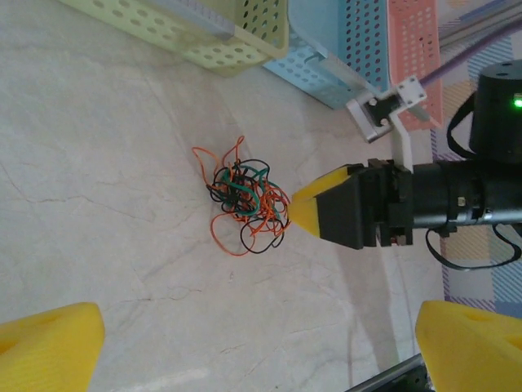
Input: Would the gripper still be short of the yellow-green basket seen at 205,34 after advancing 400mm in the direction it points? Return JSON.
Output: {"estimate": false}
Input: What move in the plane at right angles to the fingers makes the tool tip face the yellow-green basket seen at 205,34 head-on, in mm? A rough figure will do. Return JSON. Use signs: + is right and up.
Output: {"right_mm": -45, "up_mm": 78}
